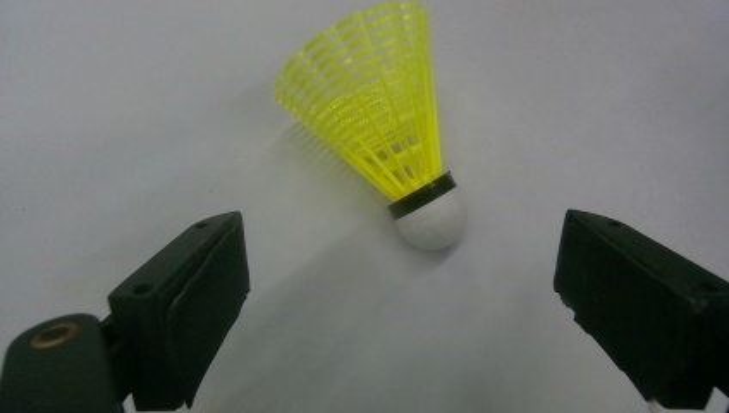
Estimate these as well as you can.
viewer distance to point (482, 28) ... 0.214m.
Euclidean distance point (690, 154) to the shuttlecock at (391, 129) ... 0.180m.
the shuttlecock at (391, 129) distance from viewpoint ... 0.128m.
